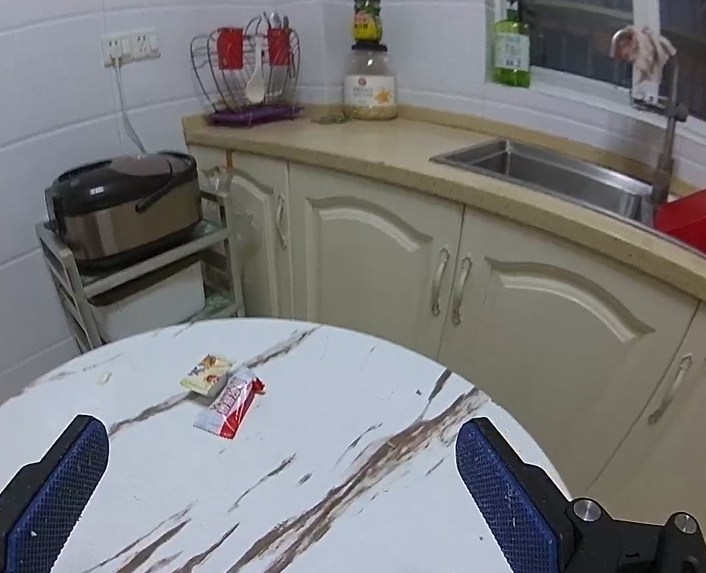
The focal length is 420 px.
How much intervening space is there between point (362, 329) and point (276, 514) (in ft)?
2.410

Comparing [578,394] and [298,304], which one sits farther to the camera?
[298,304]

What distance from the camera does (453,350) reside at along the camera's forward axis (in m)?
0.839

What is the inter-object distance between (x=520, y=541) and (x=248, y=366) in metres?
0.365

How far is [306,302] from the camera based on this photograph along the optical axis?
1.096 meters

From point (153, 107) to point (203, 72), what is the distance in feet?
0.632

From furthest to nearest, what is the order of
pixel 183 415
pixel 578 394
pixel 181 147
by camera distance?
1. pixel 181 147
2. pixel 578 394
3. pixel 183 415

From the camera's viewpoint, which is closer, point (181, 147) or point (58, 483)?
point (58, 483)

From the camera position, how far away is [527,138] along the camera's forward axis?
109.5 cm

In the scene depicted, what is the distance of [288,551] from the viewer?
243mm

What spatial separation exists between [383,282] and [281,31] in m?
0.838

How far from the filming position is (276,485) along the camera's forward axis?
0.291 meters

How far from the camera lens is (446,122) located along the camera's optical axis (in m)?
1.225

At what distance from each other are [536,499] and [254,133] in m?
1.097

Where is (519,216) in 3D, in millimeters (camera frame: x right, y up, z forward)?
(272, 112, 627)

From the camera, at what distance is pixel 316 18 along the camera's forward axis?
1.122 m

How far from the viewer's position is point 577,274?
0.605m

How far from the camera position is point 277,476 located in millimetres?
298

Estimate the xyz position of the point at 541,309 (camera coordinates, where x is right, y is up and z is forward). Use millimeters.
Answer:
(331, -36, 674)

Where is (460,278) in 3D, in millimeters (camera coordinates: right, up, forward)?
(201, 17, 761)

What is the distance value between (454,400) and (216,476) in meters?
0.228

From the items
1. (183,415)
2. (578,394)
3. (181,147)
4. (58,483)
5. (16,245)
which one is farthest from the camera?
(181,147)
